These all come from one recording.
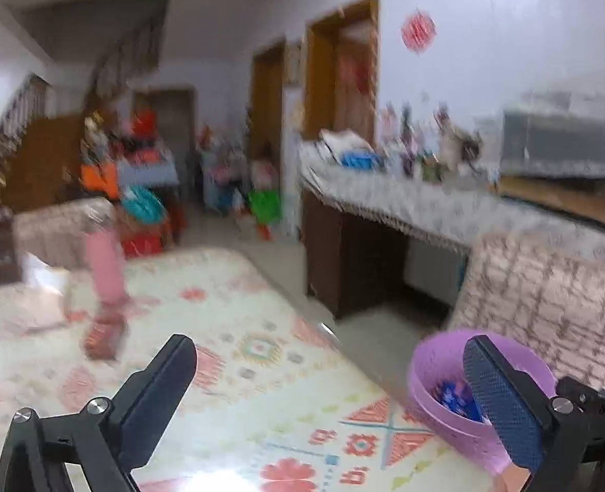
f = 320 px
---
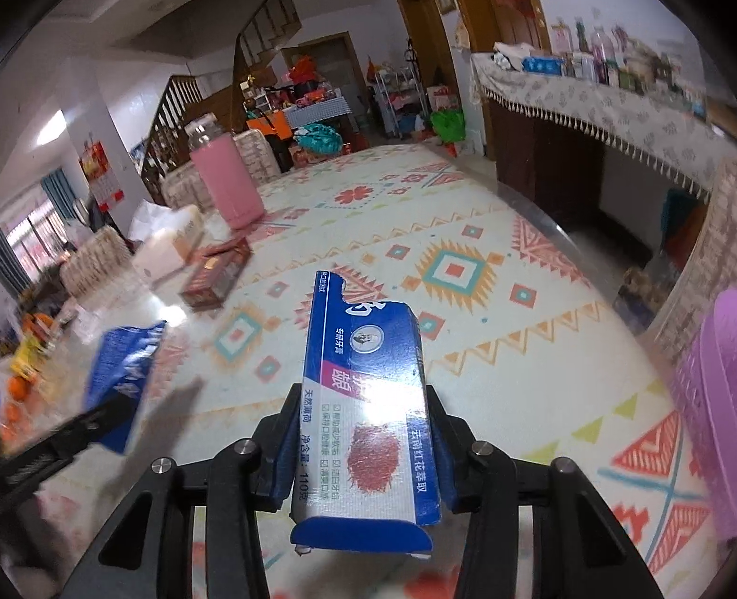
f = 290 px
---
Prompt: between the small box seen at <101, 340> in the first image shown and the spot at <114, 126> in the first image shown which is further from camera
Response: the spot at <114, 126> in the first image shown

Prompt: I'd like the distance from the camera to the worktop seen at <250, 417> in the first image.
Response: 0.32 m

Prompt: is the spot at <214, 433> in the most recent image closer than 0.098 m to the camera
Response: no

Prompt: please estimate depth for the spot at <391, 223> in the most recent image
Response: 0.29 m

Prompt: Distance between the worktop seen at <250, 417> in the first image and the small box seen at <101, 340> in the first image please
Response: 0.26 m

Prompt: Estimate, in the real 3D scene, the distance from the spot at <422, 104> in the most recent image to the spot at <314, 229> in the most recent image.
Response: 3.72 m

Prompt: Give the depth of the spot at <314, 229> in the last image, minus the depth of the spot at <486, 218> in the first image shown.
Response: -0.54 m

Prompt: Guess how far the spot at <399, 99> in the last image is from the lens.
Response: 3.06 m

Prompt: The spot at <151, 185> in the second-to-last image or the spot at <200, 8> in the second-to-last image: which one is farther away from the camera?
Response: the spot at <200, 8> in the second-to-last image

